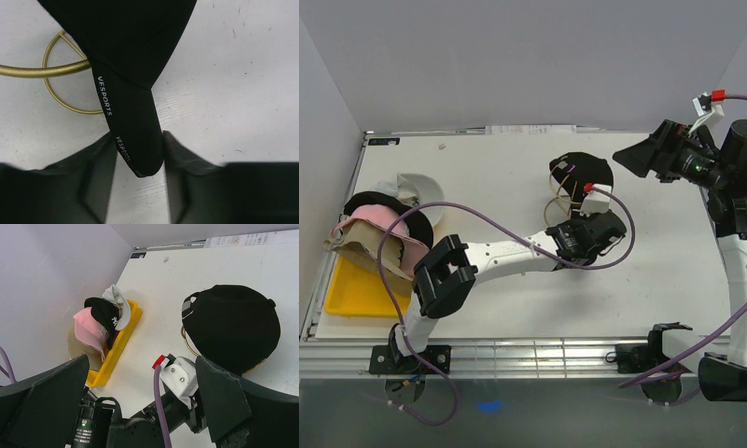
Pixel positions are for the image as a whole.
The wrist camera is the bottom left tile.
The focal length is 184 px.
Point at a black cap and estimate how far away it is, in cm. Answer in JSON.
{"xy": [233, 324], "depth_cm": 28.9}
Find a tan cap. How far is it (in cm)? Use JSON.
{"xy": [79, 350], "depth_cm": 70.3}
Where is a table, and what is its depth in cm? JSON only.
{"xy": [187, 266], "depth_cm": 70.9}
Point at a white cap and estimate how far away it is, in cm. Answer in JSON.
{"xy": [119, 303], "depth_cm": 76.8}
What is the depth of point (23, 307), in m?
0.744
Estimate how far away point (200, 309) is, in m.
0.308
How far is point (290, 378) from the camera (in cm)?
40.3
